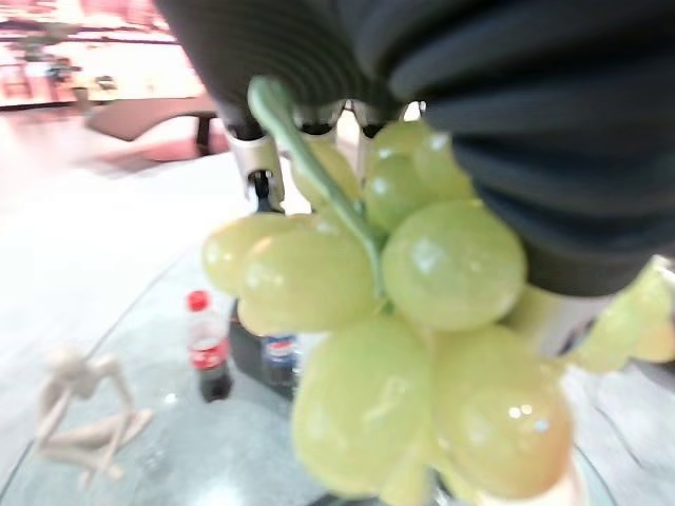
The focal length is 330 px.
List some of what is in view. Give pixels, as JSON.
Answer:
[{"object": "pale figurine", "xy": [79, 407]}, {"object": "grape stem", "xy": [315, 169]}]

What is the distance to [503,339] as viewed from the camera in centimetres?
7.3

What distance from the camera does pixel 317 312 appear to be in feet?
0.254

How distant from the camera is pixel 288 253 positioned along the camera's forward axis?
0.079 m

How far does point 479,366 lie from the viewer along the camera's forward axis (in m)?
0.070

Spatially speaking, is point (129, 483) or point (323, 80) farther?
point (129, 483)

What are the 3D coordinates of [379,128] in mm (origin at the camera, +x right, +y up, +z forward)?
(11, 51, 113)

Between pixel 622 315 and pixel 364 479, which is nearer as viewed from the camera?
pixel 364 479

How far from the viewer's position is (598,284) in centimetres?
6.2

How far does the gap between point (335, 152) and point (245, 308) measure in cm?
7.1

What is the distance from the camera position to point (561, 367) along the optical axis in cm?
7.8

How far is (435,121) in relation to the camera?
0.063 metres

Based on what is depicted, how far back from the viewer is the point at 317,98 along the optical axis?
0.281 feet

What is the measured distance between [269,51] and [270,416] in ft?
1.968

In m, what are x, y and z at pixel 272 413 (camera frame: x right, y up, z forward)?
(-0.133, -0.251, 0.580)

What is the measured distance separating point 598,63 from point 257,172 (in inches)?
4.88

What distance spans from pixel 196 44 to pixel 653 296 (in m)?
0.146

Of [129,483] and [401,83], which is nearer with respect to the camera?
[401,83]
